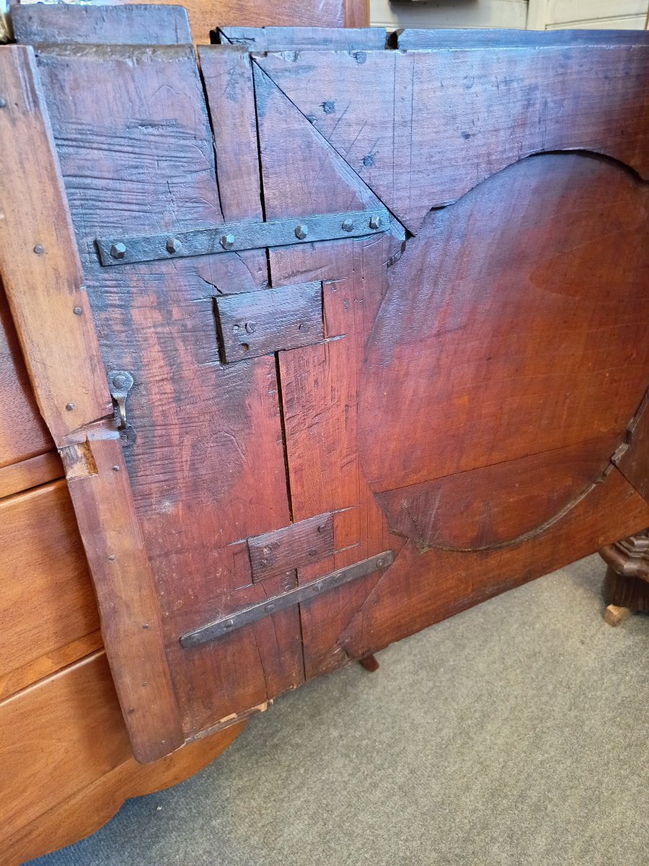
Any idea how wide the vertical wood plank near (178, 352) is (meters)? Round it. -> 0.16 m
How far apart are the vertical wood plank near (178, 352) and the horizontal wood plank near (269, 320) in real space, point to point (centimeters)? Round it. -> 10 cm
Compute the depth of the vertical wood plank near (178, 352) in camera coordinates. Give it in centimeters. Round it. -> 86 cm
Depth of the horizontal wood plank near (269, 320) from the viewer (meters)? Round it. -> 0.89 m
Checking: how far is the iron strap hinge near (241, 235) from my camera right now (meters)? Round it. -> 0.84 m
